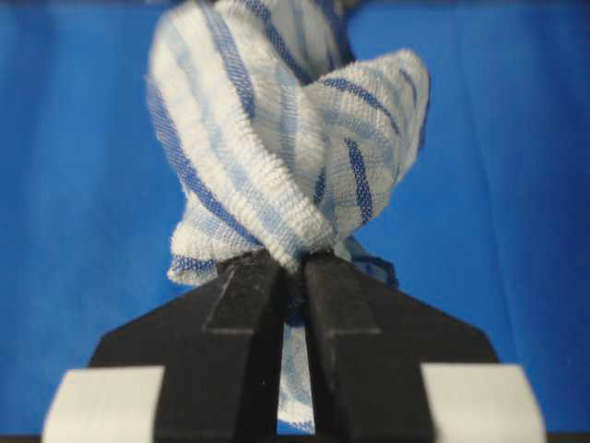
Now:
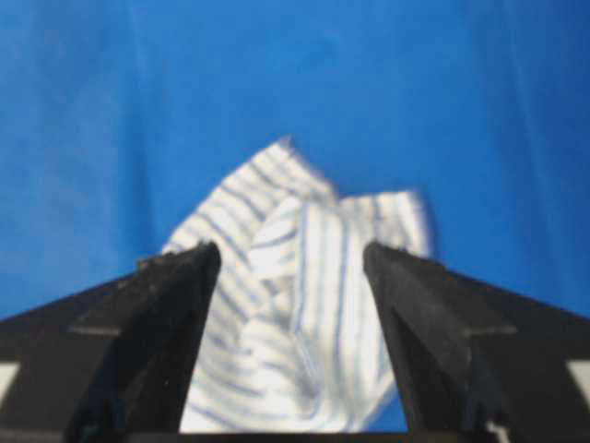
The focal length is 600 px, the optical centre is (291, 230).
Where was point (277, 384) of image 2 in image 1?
out of view
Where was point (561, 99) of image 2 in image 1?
[529, 261]
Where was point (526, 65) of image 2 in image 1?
[500, 231]
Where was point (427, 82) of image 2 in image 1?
[415, 238]
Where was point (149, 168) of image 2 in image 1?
[175, 290]
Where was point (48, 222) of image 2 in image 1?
[83, 328]
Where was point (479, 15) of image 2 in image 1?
[461, 188]
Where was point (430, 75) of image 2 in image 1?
[417, 233]
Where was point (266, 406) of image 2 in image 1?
out of view
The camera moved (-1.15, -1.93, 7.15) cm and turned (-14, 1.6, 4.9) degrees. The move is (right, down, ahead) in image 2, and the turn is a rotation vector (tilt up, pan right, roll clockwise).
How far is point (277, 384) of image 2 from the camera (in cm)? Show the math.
In image 1: out of view, so can't triangulate
Depth ≈ 38.2 cm
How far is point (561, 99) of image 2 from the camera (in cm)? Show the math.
In image 1: (529, 261)
Lens distortion: small
With the camera's turn undone = (529, 261) rotated by (14, -1.6, -4.9) degrees = (510, 93)
Shift in x = 510 - 561 = -51 px
Pixels from centre = 510 - 291 = 219 px
Depth = (focal length * move right - pixels from centre * move ahead) / shift = (600 * (-1.15) - 219 * 7.15) / (-51) = (-690 - 1565.85) / (-51) = -2255.85 / (-51) = 44.2 cm
